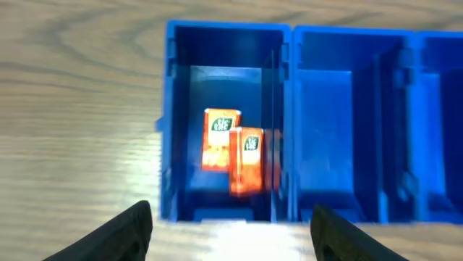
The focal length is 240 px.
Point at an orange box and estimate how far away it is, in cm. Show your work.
Pixel: (222, 119)
Edges: (219, 170), (222, 109)
Apparent span = sqrt((222 - 219)^2 + (170 - 109)^2) = 61 px
Real span: about 5.9 cm
Distance = focal length * real span / apparent span = 240 * 5.9 / 61 = 23.2 cm
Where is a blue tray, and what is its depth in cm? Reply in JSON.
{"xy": [352, 67], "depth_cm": 25.5}
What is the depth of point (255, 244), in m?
0.248
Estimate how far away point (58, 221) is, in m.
0.243
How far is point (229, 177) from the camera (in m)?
0.226
